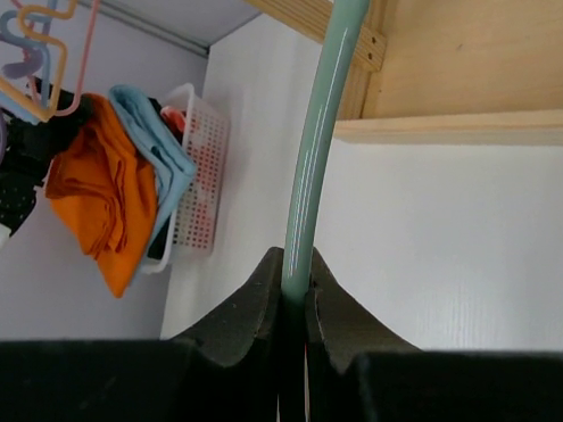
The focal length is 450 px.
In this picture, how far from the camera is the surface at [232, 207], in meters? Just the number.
0.82
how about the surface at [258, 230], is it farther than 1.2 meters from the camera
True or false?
False
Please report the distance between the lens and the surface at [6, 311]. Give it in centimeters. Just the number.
87
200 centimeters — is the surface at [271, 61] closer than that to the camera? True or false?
True
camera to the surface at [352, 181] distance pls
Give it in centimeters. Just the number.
58
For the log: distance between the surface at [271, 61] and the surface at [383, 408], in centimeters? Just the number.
83
